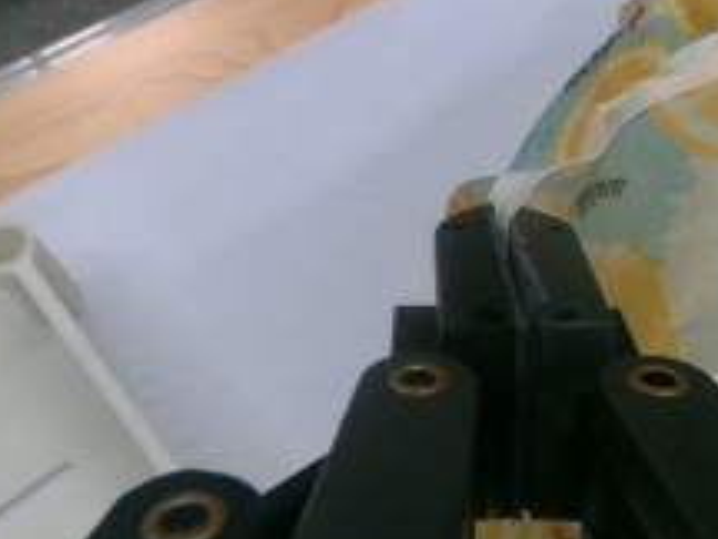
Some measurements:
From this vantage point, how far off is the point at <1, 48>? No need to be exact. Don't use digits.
Forty-five inches.
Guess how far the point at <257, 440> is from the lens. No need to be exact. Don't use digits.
Nine inches.
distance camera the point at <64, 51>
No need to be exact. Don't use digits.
Forty-five inches.
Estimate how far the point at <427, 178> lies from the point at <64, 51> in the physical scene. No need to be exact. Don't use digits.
Forty-one inches.
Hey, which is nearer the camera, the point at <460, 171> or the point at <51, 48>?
The point at <460, 171>.
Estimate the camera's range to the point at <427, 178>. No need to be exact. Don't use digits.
Ten inches.
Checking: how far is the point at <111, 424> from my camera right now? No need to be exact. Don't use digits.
Nine inches.
